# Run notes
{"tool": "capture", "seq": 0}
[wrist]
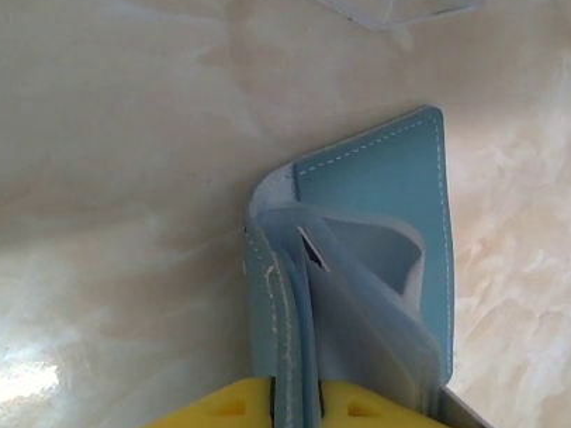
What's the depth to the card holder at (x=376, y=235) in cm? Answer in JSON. {"result_cm": 15.4}
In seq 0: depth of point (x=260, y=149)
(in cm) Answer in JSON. {"result_cm": 13.8}
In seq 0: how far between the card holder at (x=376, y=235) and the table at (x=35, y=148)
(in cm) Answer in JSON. {"result_cm": 8.9}
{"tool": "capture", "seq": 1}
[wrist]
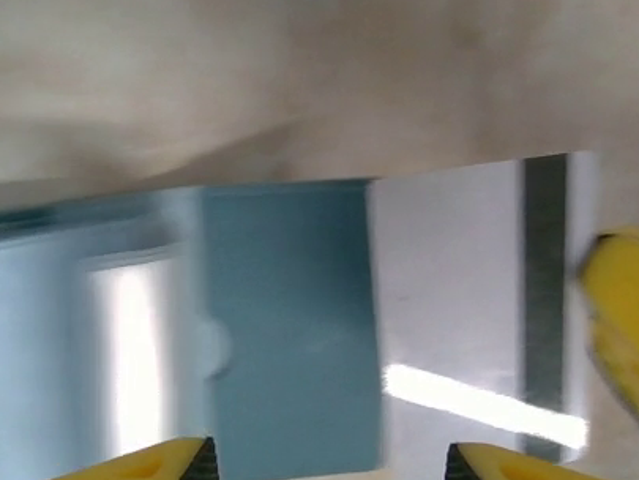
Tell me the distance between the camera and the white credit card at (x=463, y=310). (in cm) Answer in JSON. {"result_cm": 14.9}
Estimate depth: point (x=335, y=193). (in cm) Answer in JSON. {"result_cm": 18.7}
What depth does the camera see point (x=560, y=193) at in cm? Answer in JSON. {"result_cm": 14.3}
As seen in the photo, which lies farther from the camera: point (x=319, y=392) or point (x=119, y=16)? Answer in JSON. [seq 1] {"result": "point (x=319, y=392)"}
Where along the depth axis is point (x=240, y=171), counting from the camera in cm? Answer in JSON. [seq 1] {"result_cm": 20.2}
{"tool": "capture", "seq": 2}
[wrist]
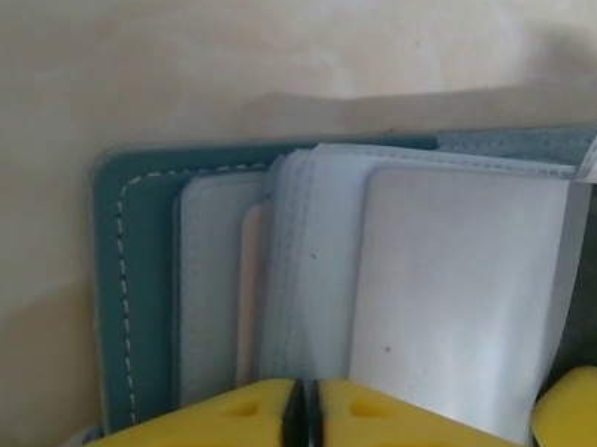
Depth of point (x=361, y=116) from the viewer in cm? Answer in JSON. {"result_cm": 9.6}
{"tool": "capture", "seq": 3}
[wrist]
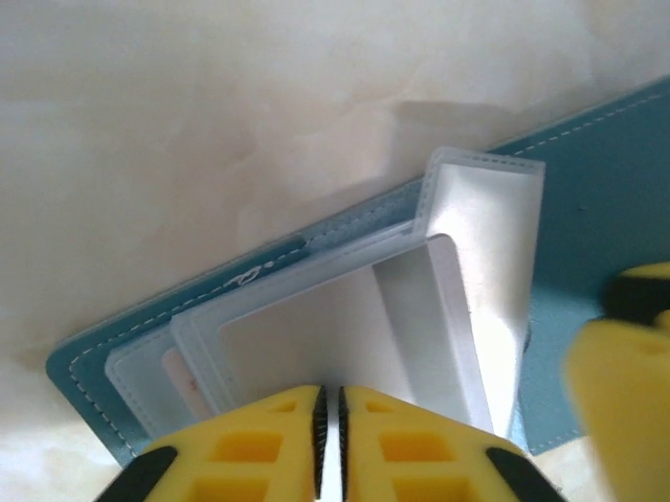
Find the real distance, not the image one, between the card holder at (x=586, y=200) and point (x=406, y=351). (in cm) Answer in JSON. {"result_cm": 6.0}
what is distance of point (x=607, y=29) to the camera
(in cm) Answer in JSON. {"result_cm": 9.8}
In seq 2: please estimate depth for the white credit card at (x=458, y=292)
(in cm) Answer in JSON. {"result_cm": 9.6}
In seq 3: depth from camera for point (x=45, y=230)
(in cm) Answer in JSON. {"result_cm": 7.6}
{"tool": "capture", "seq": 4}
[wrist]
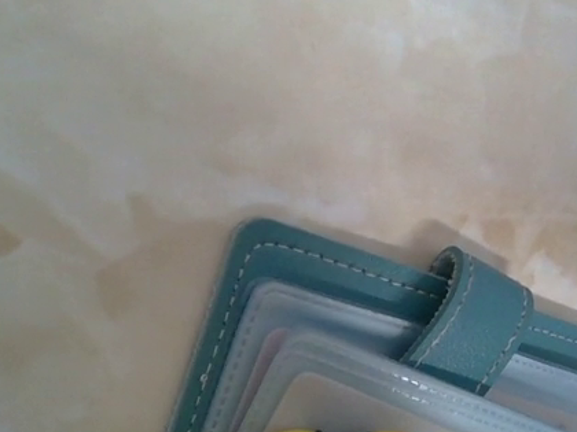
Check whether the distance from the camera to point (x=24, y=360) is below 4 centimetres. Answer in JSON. {"result": false}
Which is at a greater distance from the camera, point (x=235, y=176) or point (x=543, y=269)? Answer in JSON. {"result": "point (x=543, y=269)"}
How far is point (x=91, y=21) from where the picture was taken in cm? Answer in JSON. {"result_cm": 8.2}
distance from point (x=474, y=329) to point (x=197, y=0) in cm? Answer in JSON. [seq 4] {"result_cm": 7.5}
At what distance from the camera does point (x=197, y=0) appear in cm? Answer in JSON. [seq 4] {"result_cm": 8.7}
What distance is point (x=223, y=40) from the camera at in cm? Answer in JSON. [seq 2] {"result_cm": 8.2}
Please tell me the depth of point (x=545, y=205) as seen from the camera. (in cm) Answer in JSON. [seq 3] {"result_cm": 10.1}
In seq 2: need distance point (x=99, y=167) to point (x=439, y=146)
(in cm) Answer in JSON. {"result_cm": 5.7}
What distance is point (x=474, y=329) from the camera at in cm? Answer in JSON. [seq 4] {"result_cm": 10.0}
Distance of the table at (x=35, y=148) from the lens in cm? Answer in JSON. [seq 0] {"result_cm": 11.0}
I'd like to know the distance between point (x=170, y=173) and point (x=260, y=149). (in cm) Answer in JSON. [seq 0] {"result_cm": 2.4}
